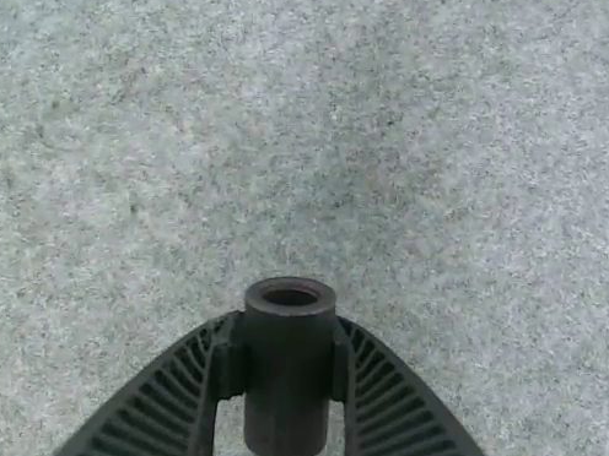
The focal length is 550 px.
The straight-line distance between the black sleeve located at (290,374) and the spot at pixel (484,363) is 6.7 in.
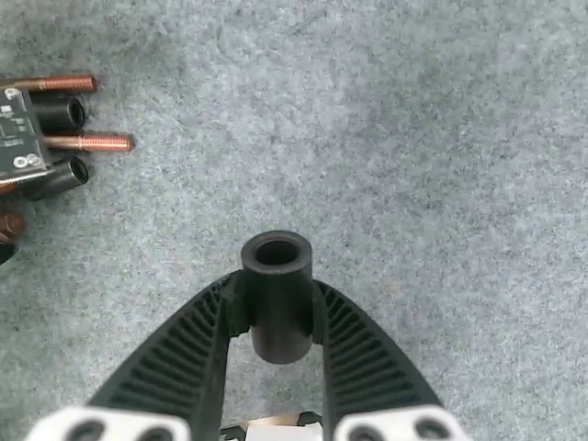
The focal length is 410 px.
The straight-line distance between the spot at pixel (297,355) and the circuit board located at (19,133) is 8.1 in.
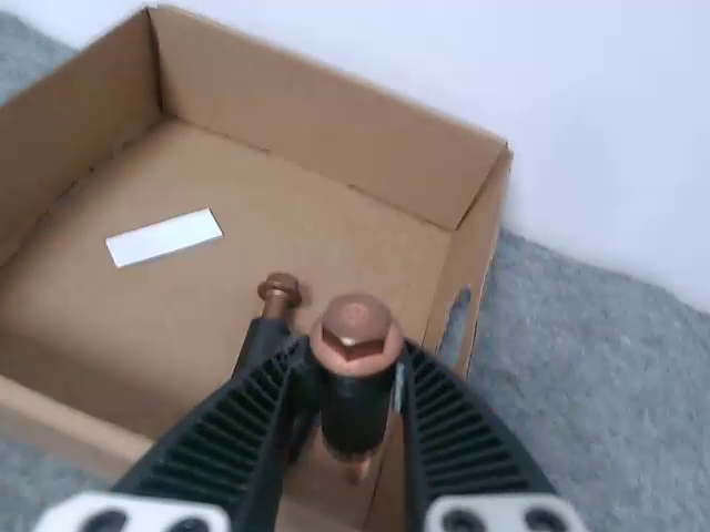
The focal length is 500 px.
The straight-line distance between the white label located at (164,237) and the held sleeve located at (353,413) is 6.3 in.
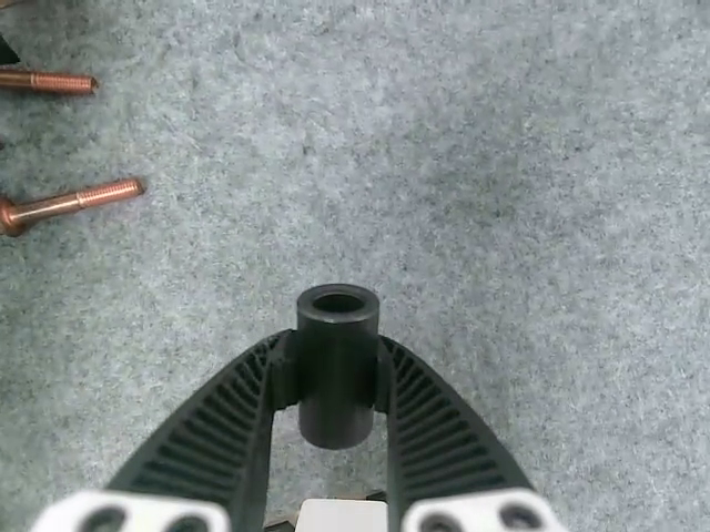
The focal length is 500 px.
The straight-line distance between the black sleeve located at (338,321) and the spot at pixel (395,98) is 7.3 in.
